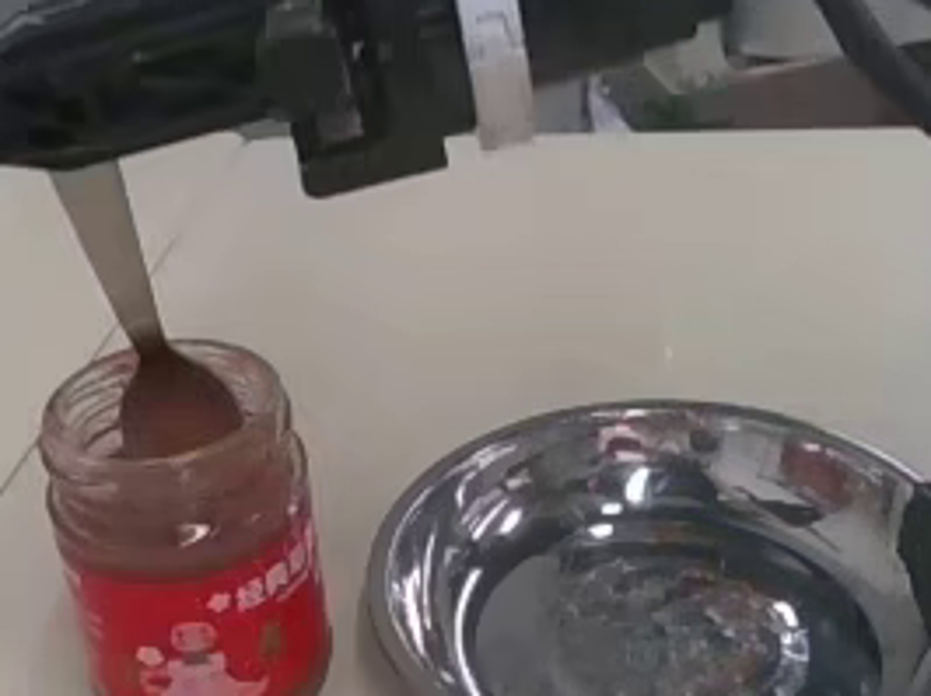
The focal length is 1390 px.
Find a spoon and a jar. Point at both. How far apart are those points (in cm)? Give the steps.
Spoon: at (180, 410), depth ~ 29.5 cm
Jar: at (187, 550), depth ~ 29.0 cm
Difference in the image plane ~ 2.9 cm
Depth difference = 29.5 - 29.0 = 0.5 cm
Total distance = sqrt(difference in the image plane**2 + depth difference**2) = sqrt(2.9**2 + 0.5**2) = 2.9 cm
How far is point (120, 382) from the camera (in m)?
0.304
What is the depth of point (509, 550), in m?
0.349
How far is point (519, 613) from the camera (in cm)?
33.4
